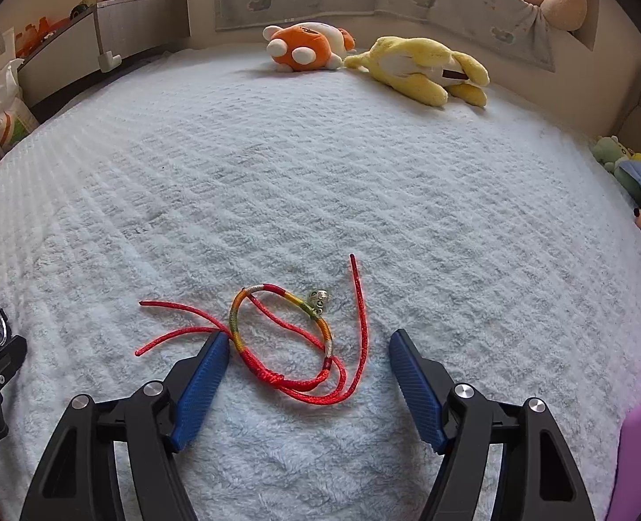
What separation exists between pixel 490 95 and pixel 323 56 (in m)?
0.441

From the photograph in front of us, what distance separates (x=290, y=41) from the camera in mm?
347

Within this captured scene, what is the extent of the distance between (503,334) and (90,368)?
0.215 m

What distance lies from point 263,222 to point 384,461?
0.450 feet

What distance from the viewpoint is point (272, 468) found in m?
0.079

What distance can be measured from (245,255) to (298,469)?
0.346 ft

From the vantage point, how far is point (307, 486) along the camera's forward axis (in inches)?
2.97

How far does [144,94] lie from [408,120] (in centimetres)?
43.4

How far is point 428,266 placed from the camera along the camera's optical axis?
145 mm

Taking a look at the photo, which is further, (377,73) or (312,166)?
(377,73)

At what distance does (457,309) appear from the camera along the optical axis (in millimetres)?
128

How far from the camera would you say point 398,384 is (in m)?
0.104

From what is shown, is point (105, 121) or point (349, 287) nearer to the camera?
point (349, 287)

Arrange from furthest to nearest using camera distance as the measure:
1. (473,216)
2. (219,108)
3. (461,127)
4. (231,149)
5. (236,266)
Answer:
1. (461,127)
2. (219,108)
3. (231,149)
4. (473,216)
5. (236,266)

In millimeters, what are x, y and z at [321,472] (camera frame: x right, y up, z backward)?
(1, -79, -79)

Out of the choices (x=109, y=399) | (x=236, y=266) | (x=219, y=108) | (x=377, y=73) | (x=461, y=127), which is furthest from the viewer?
(x=377, y=73)

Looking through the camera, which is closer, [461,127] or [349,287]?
[349,287]

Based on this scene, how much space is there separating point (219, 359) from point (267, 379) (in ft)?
0.067

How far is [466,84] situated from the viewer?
1.256 ft

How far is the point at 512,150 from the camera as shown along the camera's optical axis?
28.4cm

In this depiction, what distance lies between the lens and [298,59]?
0.357 metres

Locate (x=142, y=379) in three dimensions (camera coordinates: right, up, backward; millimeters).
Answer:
(-78, -52, -93)

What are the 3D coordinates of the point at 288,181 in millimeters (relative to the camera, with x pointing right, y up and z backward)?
(-22, 54, -181)
